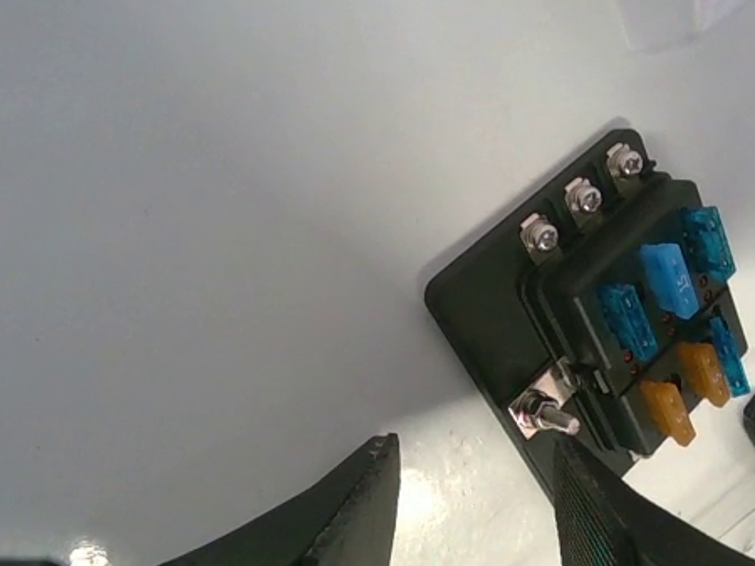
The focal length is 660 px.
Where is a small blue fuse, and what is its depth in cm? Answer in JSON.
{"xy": [703, 230], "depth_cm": 15.5}
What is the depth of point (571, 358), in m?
0.163
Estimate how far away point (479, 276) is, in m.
0.151
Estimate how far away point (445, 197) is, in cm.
14.6
